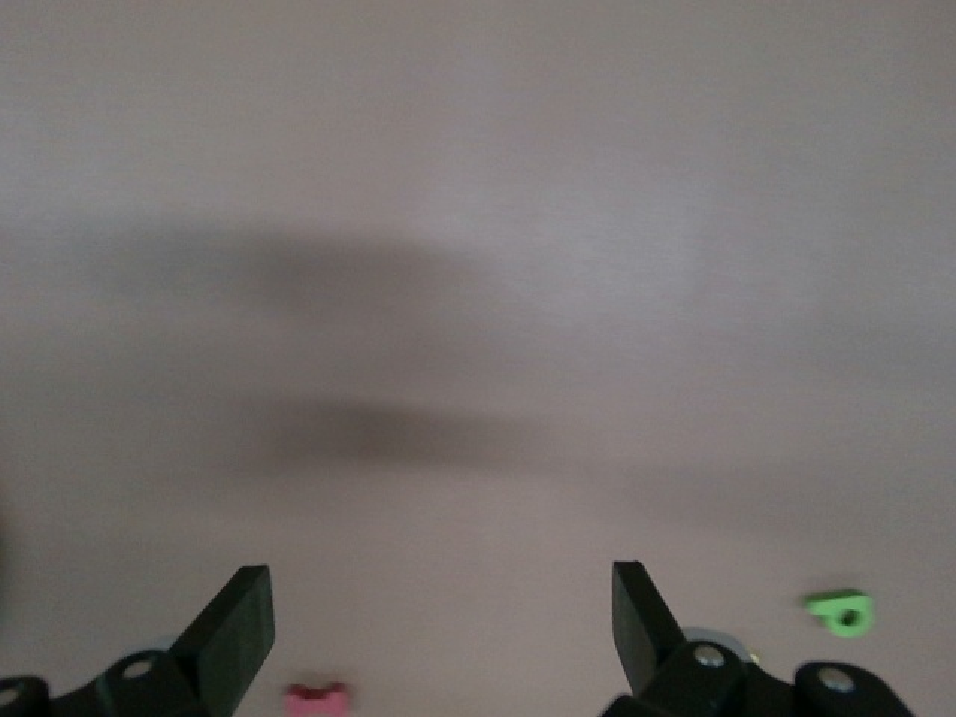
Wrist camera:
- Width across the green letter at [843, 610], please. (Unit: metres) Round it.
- roughly 0.03 m
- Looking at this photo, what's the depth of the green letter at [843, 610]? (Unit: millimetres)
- roughly 314 mm
